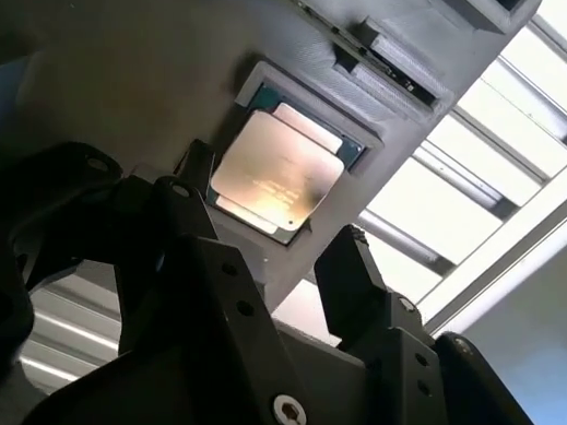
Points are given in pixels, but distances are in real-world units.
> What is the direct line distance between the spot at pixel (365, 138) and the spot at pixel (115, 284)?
I'd say 13.9 centimetres.
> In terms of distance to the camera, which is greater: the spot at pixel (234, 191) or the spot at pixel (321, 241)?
That would be the spot at pixel (321, 241).
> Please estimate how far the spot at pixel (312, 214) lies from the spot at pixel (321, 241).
Roughly 1.6 centimetres in a straight line.
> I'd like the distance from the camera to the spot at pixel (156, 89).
16.2 centimetres from the camera.
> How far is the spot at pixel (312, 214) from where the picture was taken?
Estimated at 19.1 centimetres.
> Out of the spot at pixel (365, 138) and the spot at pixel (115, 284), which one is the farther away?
The spot at pixel (115, 284) is deeper.
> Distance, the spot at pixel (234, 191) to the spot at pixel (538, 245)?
15.3 centimetres
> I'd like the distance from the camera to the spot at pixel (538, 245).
Roughly 21.7 centimetres.
